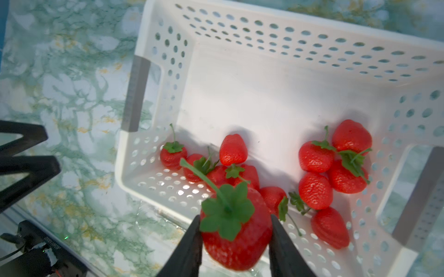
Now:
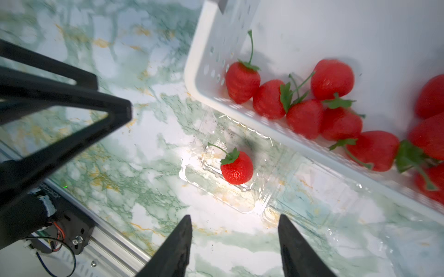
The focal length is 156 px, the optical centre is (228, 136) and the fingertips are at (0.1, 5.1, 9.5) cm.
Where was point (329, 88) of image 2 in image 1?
[228, 160]
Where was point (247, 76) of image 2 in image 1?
[173, 155]
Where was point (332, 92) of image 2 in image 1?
[230, 163]
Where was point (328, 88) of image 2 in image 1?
[228, 160]
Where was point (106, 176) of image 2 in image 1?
[92, 229]
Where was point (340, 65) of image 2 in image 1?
[233, 144]
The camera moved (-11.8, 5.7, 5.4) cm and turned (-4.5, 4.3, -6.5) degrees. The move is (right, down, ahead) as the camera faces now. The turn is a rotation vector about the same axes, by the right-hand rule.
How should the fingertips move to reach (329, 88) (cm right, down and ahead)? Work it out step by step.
Same point in image 1: (228, 160)
Lens distortion: small
Without the rotation = (228, 160) rotated by (4.5, -4.3, 6.5) degrees = (214, 147)
Disparity in x = 214 - 329 = -115 px
Pixels from centre = 214 - 228 = -14 px
Depth = (focal length × move right - pixels from centre × move ahead) / disparity = (156 × (-11.8) - (-14) × 5.4) / (-115) = (-1840.8 - (-75.6)) / (-115) = -1765.2 / (-115) = 15.3 cm
Right of the camera ≈ 9.9 cm
Down from the camera ≈ -4.4 cm
From the fingertips = (right, down, depth) - fingertips = (9.9, -4.4, 15.3) - (0.1, 5.1, 9.5) = (9.8, -9.5, 5.8) cm
Would the fingertips close on that exact spot? no
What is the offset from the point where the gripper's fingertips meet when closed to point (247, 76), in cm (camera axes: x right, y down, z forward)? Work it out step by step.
Same point in image 1: (173, 155)
Lens distortion: small
Without the rotation = (173, 155) rotated by (4.5, -4.3, 6.5) degrees = (159, 136)
Disparity in x = 159 - 247 = -88 px
Pixels from centre = 159 - 228 = -69 px
Depth = (focal length × move right - pixels from centre × move ahead) / disparity = (156 × (-11.8) - (-69) × 5.4) / (-88) = (-1840.8 - (-372.6)) / (-88) = -1468.2 / (-88) = 16.7 cm
Right of the camera ≈ 2.1 cm
Down from the camera ≈ -6.0 cm
From the fingertips = (right, down, depth) - fingertips = (2.1, -6.0, 16.7) - (0.1, 5.1, 9.5) = (2.0, -11.1, 7.2) cm
Would the fingertips close on that exact spot? no
